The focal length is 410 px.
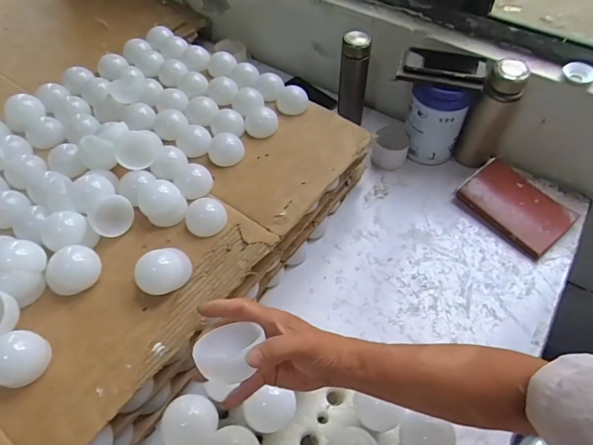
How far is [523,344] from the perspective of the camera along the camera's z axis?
700mm

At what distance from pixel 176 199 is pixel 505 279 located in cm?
62.0

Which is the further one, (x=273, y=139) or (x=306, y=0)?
(x=306, y=0)

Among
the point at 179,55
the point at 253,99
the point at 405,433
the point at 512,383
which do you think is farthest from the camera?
the point at 179,55

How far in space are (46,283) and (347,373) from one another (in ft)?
1.526

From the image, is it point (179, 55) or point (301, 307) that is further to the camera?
point (179, 55)

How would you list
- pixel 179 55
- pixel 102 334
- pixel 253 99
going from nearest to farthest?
pixel 102 334, pixel 253 99, pixel 179 55

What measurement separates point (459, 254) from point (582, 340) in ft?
1.855

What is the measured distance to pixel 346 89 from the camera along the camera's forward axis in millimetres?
949

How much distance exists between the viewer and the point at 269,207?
0.704 metres

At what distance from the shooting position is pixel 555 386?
1.142 ft

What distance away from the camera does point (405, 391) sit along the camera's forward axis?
407mm

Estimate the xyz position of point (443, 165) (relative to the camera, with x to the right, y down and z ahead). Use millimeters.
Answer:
(342, -133, 932)

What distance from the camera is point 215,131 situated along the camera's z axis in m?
0.800

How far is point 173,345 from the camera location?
0.571m

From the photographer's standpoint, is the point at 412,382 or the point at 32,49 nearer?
the point at 412,382

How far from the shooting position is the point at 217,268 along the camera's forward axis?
0.640 metres

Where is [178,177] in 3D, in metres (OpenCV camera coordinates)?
(-0.203, -0.077, 0.716)

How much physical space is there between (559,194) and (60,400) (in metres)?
0.977

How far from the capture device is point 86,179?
0.685 metres

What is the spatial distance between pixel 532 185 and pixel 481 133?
15.9 cm

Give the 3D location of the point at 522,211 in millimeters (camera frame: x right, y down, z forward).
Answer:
(470, -22, 825)

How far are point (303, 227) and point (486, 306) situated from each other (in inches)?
14.53
